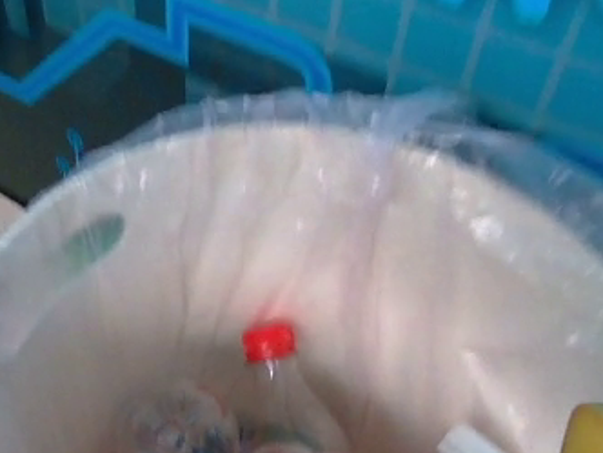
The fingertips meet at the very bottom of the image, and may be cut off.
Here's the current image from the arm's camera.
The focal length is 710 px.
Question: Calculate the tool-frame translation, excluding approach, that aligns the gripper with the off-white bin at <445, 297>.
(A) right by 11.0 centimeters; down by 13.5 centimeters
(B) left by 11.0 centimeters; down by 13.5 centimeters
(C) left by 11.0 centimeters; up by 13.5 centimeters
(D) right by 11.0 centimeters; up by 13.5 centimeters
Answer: A

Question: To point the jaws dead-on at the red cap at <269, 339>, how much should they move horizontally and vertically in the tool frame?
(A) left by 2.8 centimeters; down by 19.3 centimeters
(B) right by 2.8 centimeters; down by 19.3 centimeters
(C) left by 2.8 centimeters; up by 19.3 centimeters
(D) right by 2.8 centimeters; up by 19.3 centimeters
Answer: B

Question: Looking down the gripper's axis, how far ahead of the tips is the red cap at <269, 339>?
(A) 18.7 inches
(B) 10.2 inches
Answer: B

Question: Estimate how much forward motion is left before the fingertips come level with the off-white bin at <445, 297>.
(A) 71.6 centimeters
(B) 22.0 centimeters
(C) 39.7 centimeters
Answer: B

